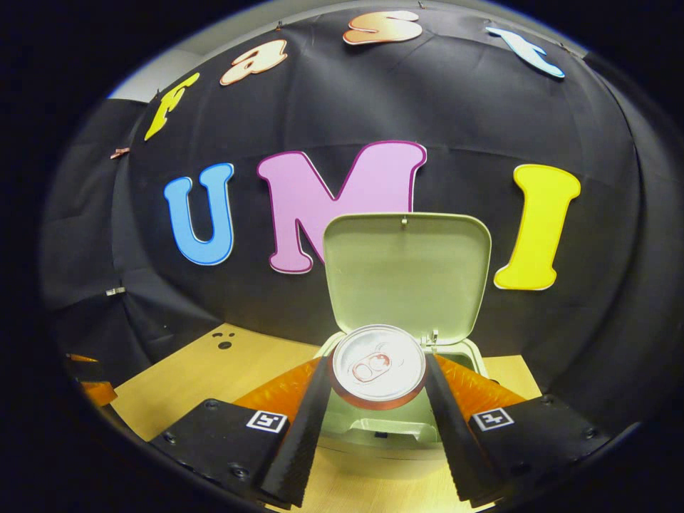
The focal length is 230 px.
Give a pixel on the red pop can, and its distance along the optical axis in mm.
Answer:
(377, 365), 112 mm

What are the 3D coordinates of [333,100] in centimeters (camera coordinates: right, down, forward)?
(-3.2, -35.1, 35.7)

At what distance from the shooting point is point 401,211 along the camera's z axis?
1.254 feet

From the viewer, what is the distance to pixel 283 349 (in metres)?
0.68

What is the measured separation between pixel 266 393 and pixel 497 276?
0.45 metres

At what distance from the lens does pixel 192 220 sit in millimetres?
540

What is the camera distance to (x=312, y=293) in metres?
0.53

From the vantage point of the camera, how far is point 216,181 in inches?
18.94

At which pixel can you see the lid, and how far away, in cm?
(407, 275), 25.3 cm

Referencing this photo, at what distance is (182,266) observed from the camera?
2.107 feet

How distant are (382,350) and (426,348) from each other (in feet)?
0.68

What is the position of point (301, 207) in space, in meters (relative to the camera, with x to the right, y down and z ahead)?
(-0.083, -0.109, 0.441)

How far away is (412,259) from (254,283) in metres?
0.47

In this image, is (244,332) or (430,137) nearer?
(430,137)

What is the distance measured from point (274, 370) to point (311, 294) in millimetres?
299

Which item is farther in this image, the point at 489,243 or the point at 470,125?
the point at 470,125

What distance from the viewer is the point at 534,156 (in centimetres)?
26.1

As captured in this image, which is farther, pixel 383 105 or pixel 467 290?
pixel 383 105

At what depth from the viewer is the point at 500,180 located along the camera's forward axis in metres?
0.31
